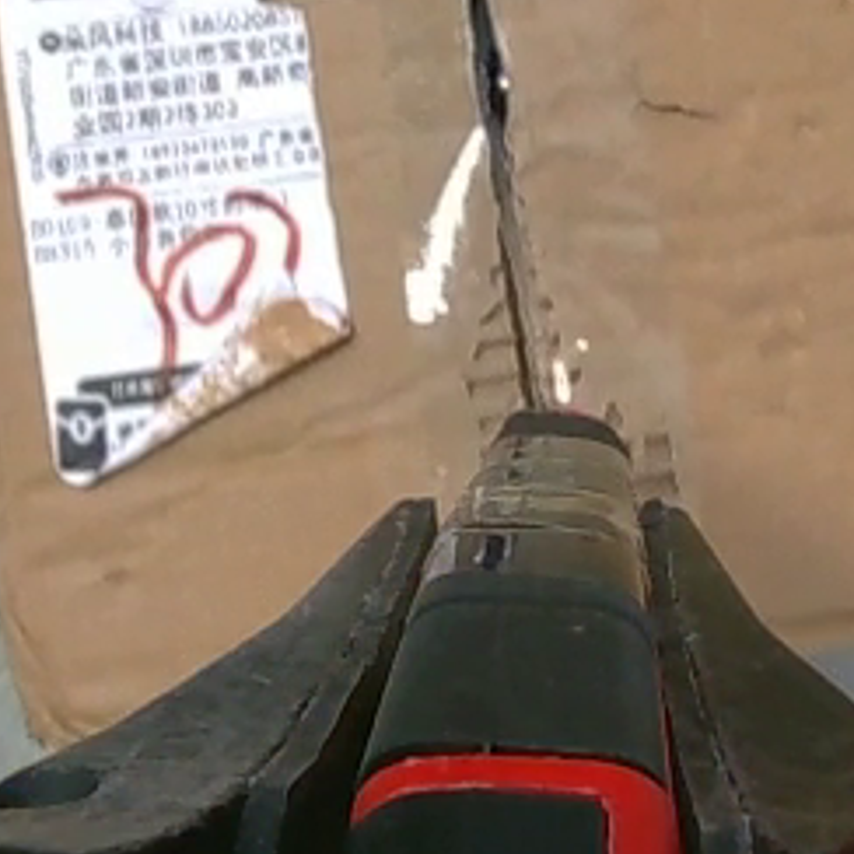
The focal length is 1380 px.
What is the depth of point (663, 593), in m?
0.117
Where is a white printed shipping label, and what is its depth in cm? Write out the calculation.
Position in the image: (183, 250)
Endpoints: (7, 110), (309, 71)
Apparent size = √((309 − 7)² + (110 − 71)²) = 305 px
Real size ≈ 5.0 cm
Distance from the camera = focal length × real size / apparent size = 1380 × 5.0 / 305 = 22.6 cm
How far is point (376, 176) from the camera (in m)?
0.232
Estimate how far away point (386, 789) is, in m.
0.080
